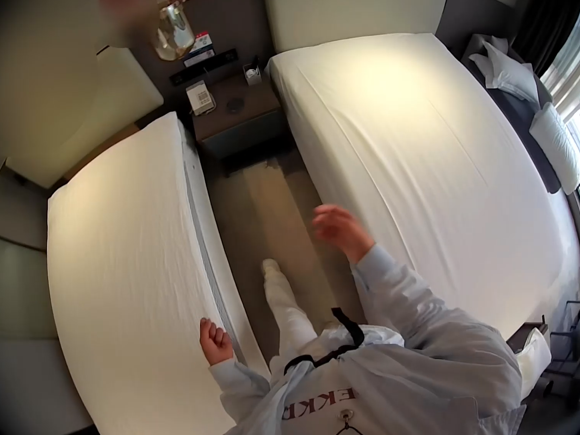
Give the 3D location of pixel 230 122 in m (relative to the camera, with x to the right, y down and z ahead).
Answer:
(-0.323, -0.514, 1.171)

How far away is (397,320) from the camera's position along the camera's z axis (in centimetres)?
37.2

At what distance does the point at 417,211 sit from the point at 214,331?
2.660 feet

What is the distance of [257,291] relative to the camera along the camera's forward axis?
138.8cm

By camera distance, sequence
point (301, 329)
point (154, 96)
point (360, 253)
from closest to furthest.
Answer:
point (360, 253) < point (301, 329) < point (154, 96)

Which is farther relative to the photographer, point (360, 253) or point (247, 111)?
point (247, 111)

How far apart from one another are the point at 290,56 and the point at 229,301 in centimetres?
130.7

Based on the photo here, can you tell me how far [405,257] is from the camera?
0.80 meters

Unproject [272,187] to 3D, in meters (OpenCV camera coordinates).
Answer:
(-0.114, -0.190, 1.505)

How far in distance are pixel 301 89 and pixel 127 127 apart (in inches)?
43.50

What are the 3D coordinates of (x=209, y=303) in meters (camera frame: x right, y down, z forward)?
(-0.313, 0.335, 0.839)

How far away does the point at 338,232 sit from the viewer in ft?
1.45

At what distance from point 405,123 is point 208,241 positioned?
106.0 centimetres

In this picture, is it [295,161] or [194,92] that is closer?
[194,92]

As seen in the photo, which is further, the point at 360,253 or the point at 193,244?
the point at 193,244

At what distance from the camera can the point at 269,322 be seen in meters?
1.19

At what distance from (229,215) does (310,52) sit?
1.20 metres

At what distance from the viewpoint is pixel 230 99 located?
1.16m

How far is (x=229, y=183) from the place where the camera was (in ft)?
5.32

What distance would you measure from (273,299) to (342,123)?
920 millimetres

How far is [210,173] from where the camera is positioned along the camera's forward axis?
65.60 inches

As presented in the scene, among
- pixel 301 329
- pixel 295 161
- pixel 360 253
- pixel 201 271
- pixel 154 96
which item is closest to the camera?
pixel 360 253

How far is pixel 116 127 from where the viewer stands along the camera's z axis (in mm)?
1093
